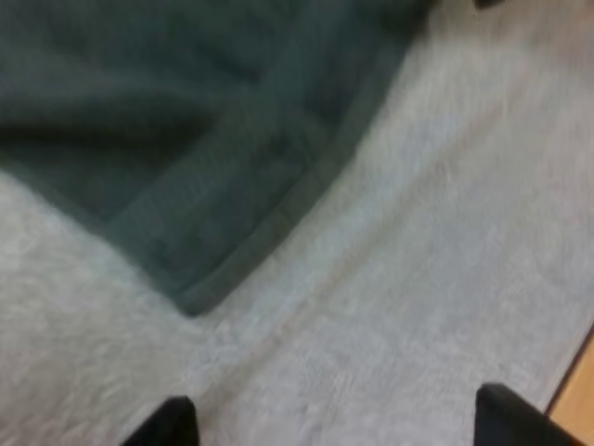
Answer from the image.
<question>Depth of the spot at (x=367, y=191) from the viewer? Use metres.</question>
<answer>0.353 metres from the camera.</answer>
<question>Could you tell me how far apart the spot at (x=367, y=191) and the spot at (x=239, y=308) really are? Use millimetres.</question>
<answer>Roughly 109 millimetres in a straight line.</answer>
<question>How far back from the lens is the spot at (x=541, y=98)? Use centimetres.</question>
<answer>It's roughly 41.7 centimetres from the lens.</answer>
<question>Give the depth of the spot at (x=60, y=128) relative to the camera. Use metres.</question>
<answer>Approximately 0.305 metres.</answer>
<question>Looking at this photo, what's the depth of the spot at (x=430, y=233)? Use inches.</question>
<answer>The spot at (x=430, y=233) sits about 14.1 inches away.</answer>
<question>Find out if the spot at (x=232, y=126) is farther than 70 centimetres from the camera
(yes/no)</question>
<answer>no</answer>
